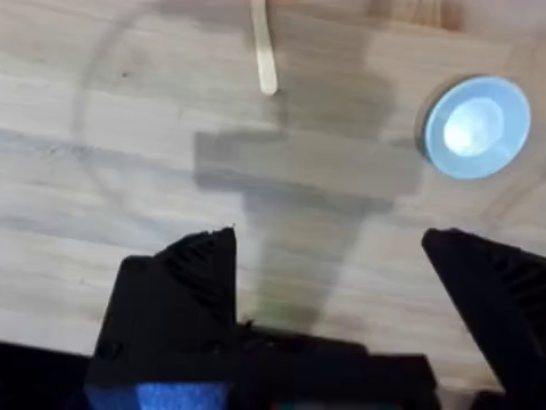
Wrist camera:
Question: the light-blue plate, width
Use a full sentence.
Answer: The estimated width of the light-blue plate is 8.0 cm.

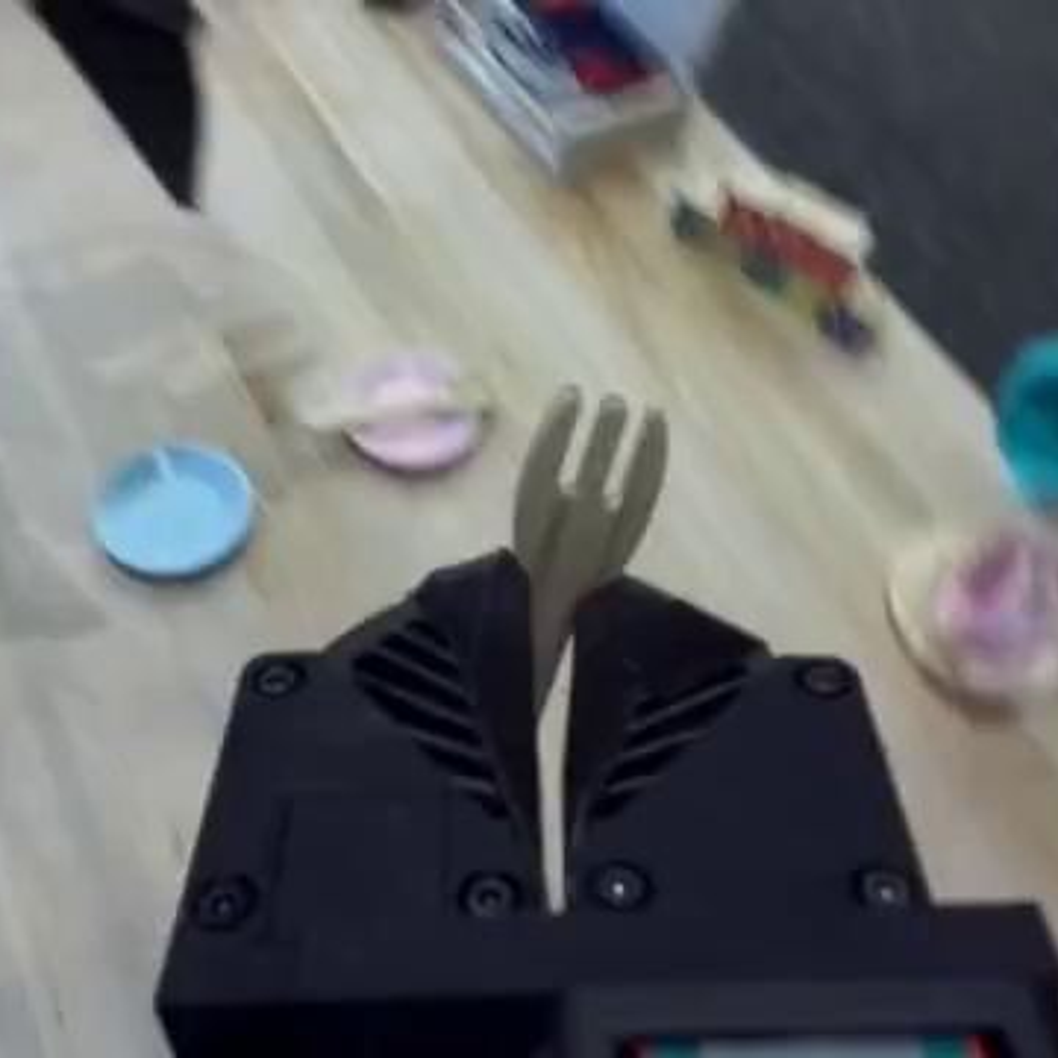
Question: the blue plate at (x=171, y=509), width
Use a full sentence.
Answer: The estimated width of the blue plate at (x=171, y=509) is 7.8 cm.

